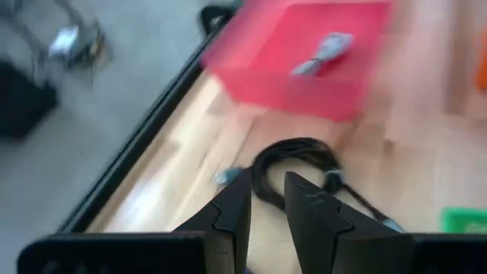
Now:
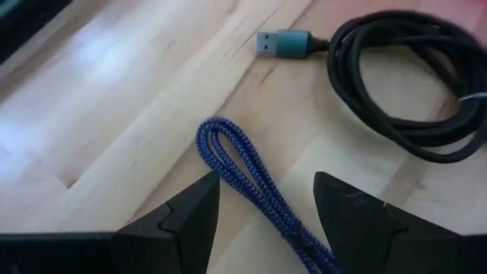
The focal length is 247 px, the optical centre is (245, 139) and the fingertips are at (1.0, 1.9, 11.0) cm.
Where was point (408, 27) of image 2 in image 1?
[287, 148]
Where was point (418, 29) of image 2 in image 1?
[294, 147]
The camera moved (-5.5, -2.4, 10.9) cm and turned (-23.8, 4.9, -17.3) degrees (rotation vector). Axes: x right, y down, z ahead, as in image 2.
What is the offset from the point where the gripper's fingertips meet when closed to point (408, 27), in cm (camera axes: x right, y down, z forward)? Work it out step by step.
In image 1: (287, 148)
Lens distortion: small
With the camera's turn undone = (287, 148) rotated by (23.8, -4.9, 17.3) degrees = (279, 53)
Disparity in x = 279 - 408 = -129 px
Pixels from centre = 279 - 245 = 34 px
Depth = (focal length * move right - pixels from centre * move ahead) / disparity = (247 * (-5.5) - 34 * 10.9) / (-129) = (-1358.5 - 370.6) / (-129) = -1729.1 / (-129) = 13.4 cm
Right of the camera = (x - centre x) * depth / focal length = (408 - 245) * 13.4 / 247 = 8.8 cm
Down from the camera = (y - centre y) * depth / focal length = (27 - 139) * 13.4 / 247 = -6.1 cm
Offset = (right, down, depth) - fingertips = (8.8, -6.1, 13.4) - (1.0, 1.9, 11.0) = (7.8, -8.0, 2.4) cm
If I closed now, would that point be between the fingertips? no
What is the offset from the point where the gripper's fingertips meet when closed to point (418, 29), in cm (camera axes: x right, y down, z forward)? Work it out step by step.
In image 1: (294, 147)
Lens distortion: small
With the camera's turn undone = (294, 147) rotated by (23.8, -4.9, 17.3) degrees = (286, 54)
Disparity in x = 286 - 418 = -132 px
Pixels from centre = 286 - 245 = 41 px
Depth = (focal length * move right - pixels from centre * move ahead) / disparity = (247 * (-5.5) - 41 * 10.9) / (-132) = (-1358.5 - 446.9) / (-132) = -1805.4 / (-132) = 13.7 cm
Right of the camera = (x - centre x) * depth / focal length = (418 - 245) * 13.7 / 247 = 9.6 cm
Down from the camera = (y - centre y) * depth / focal length = (29 - 139) * 13.7 / 247 = -6.1 cm
Offset = (right, down, depth) - fingertips = (9.6, -6.1, 13.7) - (1.0, 1.9, 11.0) = (8.6, -8.0, 2.7) cm
If I closed now, would that point be between the fingertips? no
